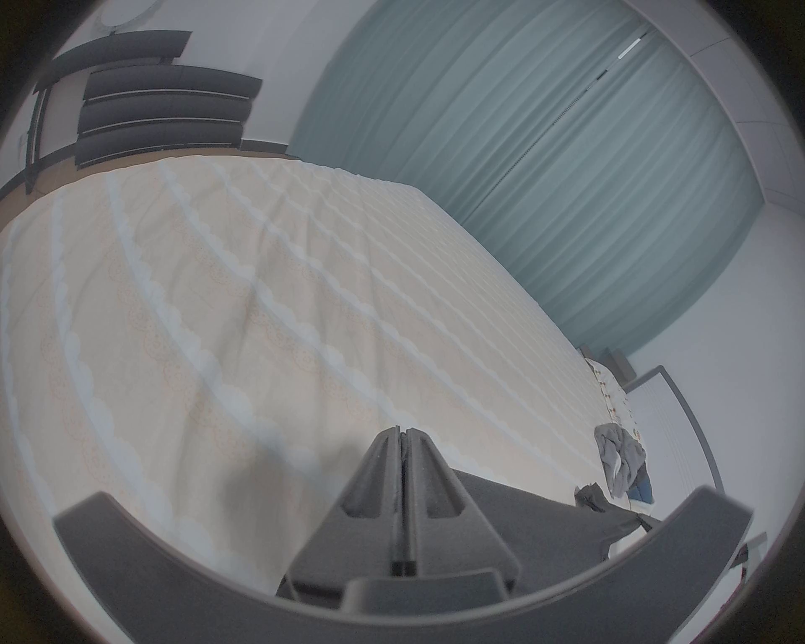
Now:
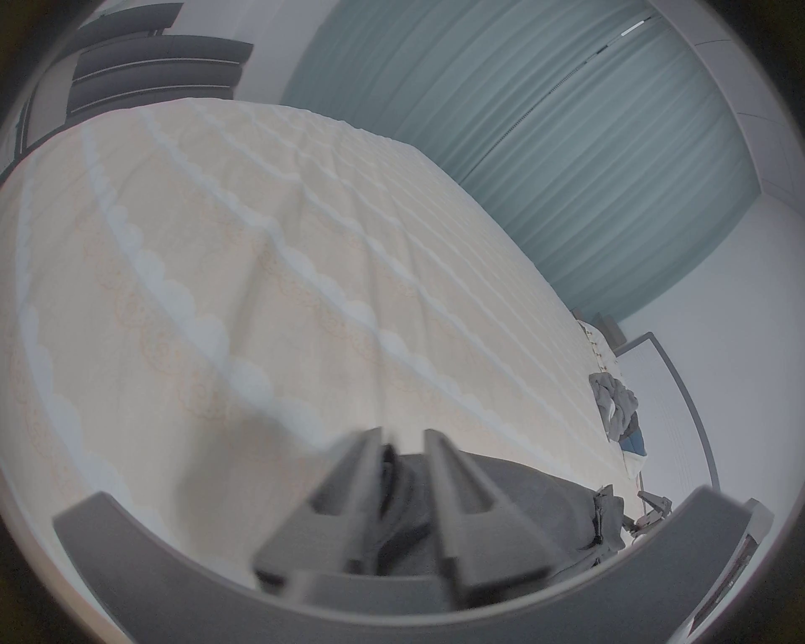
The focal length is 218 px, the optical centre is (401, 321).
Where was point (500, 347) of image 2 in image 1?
[481, 450]
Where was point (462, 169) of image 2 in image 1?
[465, 208]
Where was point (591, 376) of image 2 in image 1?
[597, 429]
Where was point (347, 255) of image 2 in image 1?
[293, 380]
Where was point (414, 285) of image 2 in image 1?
[375, 402]
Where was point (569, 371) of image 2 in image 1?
[571, 438]
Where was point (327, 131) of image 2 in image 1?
[312, 185]
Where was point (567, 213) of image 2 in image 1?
[573, 249]
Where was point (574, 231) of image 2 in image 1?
[581, 267]
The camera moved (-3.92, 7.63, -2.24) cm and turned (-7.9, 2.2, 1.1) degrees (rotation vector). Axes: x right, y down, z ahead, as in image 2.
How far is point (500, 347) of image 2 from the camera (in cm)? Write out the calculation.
Same point in image 1: (481, 450)
Lens distortion: too large to triangulate
Depth by eye ~ 24.9 cm
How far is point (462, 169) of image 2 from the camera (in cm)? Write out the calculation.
Same point in image 1: (465, 208)
Lens distortion: too large to triangulate
Depth by eye ~ 118.2 cm
